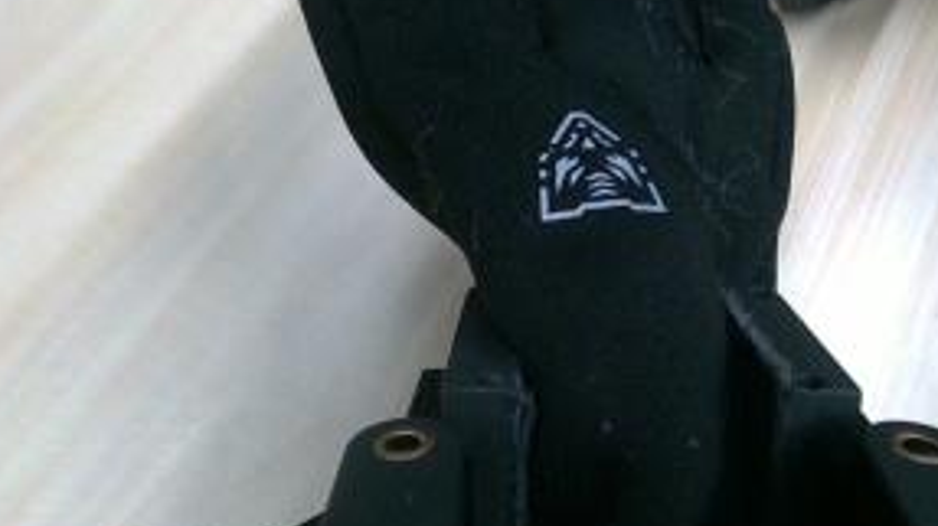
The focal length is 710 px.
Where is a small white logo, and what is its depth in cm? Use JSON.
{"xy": [596, 181], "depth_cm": 8.7}
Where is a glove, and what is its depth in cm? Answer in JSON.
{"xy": [547, 37], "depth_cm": 9.6}
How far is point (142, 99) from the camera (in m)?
0.207
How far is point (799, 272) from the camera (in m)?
0.219
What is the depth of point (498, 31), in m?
0.095
